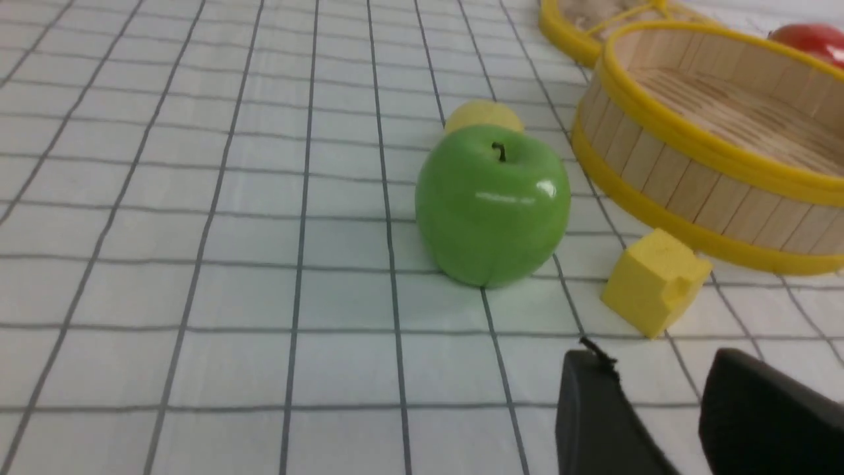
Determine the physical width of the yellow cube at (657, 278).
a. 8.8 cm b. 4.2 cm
b. 4.2 cm
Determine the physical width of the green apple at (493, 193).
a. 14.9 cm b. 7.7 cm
b. 7.7 cm
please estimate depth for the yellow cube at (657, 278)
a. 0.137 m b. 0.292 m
b. 0.292 m
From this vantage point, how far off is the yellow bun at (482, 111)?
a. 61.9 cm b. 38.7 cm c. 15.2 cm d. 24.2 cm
b. 38.7 cm
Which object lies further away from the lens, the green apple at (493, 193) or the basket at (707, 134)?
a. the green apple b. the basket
b. the basket
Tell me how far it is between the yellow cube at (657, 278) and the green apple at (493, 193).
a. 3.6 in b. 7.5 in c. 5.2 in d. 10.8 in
a. 3.6 in
